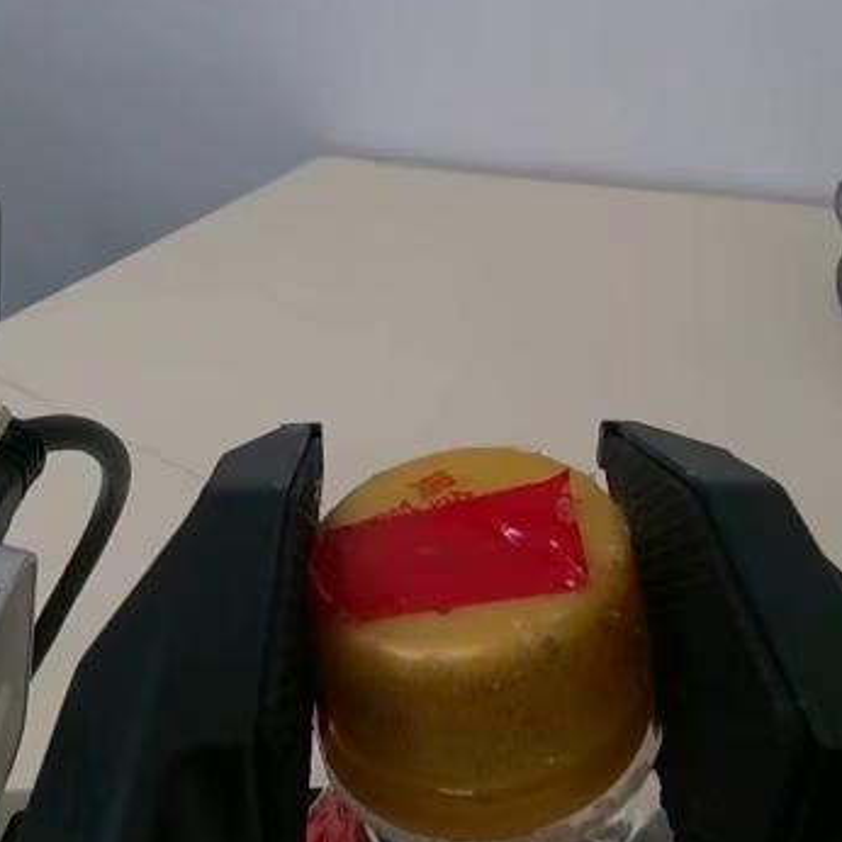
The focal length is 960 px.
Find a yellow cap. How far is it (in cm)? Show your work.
Position in the image: (480, 723)
Edge pixels: (319, 655), (647, 634)
Size in pixels = √((647 − 319)² + (655 − 634)²) = 329 px
Actual size ≈ 2.7 cm
Distance from the camera = focal length × actual size ÷ size in pixels = 960 × 2.7 ÷ 329 = 7.9 cm
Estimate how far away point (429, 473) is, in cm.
9.4
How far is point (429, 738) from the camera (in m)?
0.074
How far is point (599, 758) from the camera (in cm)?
7.5
